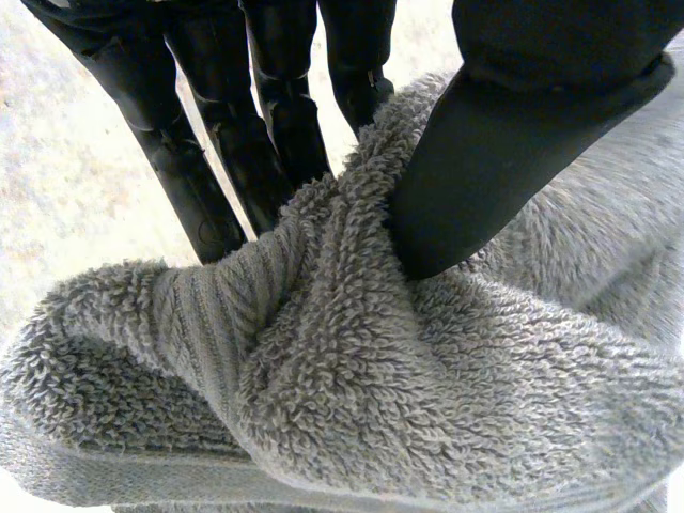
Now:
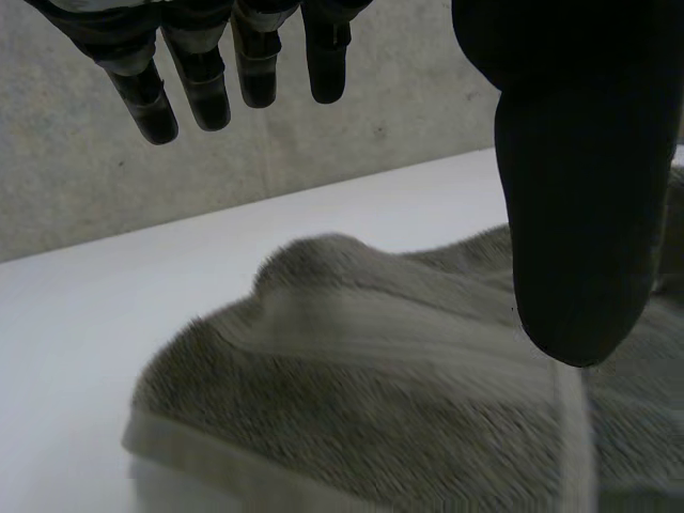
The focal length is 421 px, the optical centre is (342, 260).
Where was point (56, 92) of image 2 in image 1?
[49, 222]
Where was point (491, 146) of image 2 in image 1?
hidden
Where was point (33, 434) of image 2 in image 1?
out of view
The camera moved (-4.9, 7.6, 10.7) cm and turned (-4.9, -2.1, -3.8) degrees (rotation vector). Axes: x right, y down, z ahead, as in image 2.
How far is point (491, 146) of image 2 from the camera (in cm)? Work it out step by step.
In image 1: hidden, so can't triangulate
Depth ≈ 85.9 cm
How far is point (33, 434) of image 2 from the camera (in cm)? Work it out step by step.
In image 1: out of view, so can't triangulate
Depth ≈ 28.7 cm
